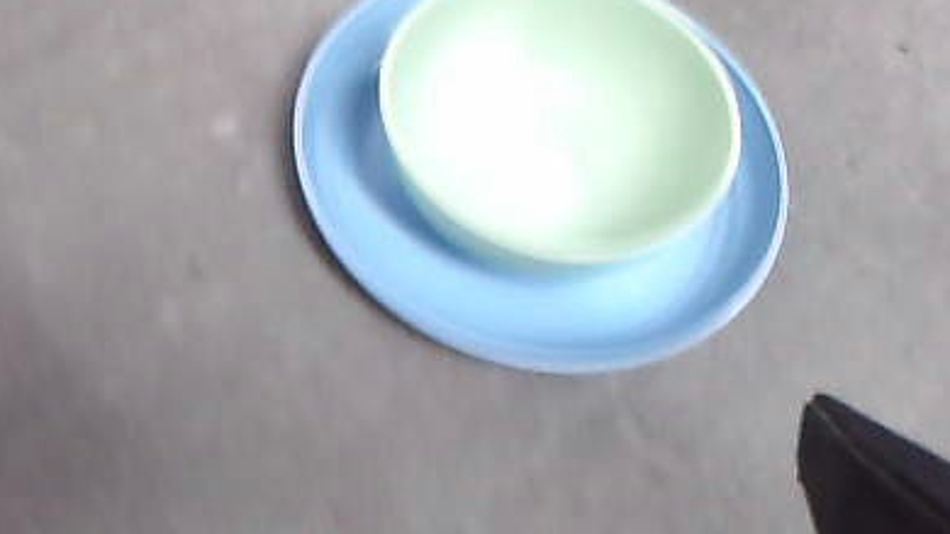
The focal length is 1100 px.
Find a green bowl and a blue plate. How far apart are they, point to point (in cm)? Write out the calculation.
Green bowl: pixel (559, 110), depth ≈ 48.8 cm
Blue plate: pixel (639, 310), depth ≈ 42.8 cm
Offset across the image ≈ 8.4 cm
Depth offset = 48.8 - 42.8 = 6.0 cm
Distance = √(offset across the image² + depth offset²) = √(8.4² + 6.0²) = 10.3 cm
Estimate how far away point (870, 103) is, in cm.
50.6
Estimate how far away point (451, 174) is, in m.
0.450
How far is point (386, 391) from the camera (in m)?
0.404
